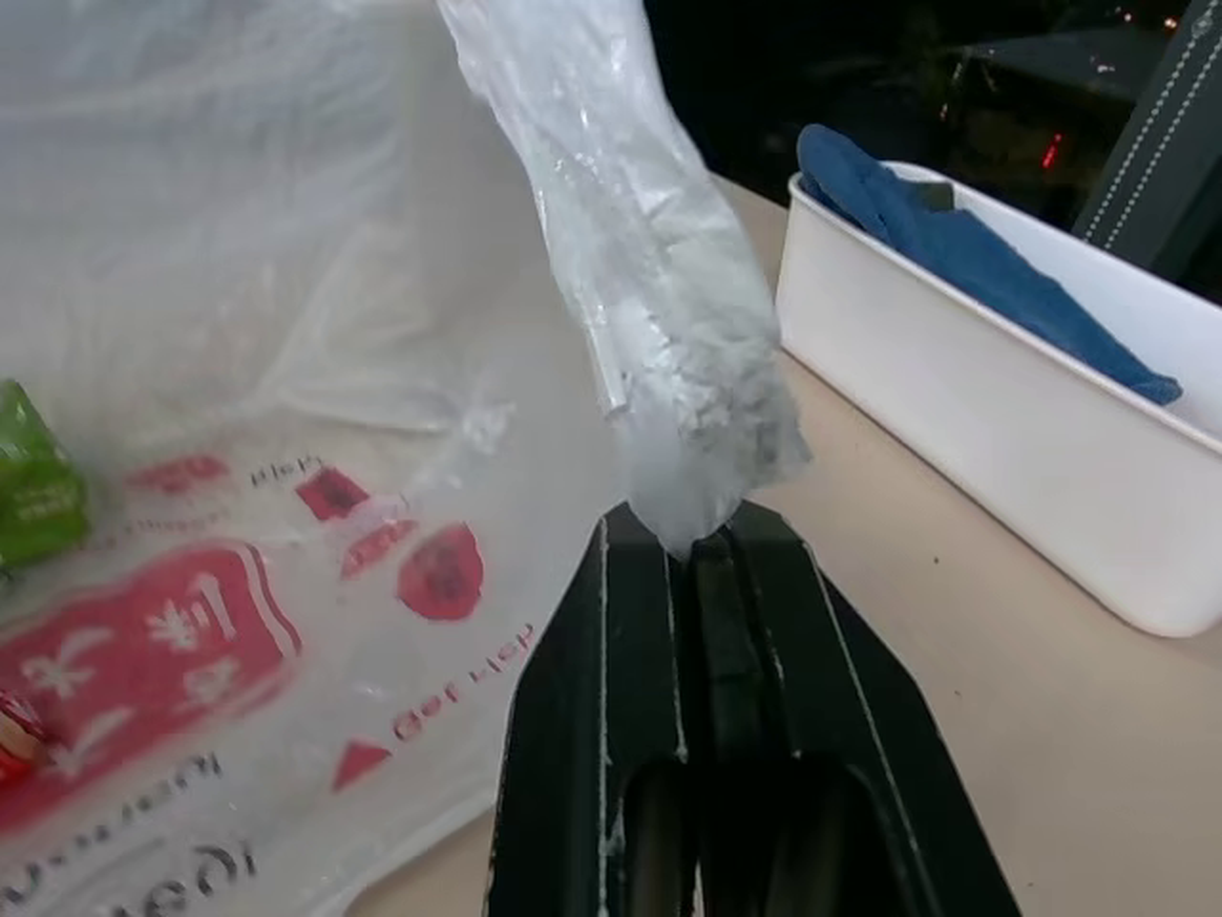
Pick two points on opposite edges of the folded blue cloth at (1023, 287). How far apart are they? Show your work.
Actual size ≈ 19.8 cm
Edge pixels: (799, 147), (1177, 384)
Apparent size = √((1177 − 799)² + (384 − 147)²) = 446 px
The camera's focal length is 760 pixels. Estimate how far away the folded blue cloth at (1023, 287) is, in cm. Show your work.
Distance = focal length × actual size / apparent size = 760 × 19.8 / 446 = 33.7 cm
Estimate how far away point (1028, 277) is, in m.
0.338
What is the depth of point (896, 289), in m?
0.352
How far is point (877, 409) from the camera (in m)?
0.382
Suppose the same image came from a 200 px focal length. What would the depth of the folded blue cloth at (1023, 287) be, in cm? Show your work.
Distance = focal length × actual size / apparent size = 200 × 19.8 / 446 = 8.9 cm
